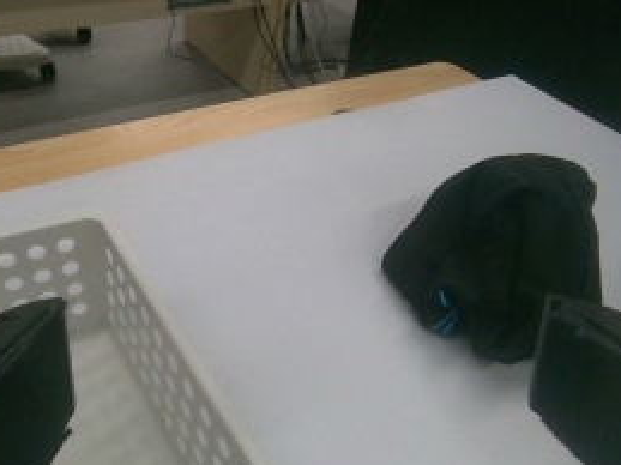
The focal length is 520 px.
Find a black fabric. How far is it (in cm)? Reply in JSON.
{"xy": [497, 245], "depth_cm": 30.5}
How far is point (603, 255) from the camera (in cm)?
42.6
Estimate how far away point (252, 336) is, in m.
0.33
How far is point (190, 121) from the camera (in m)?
0.54
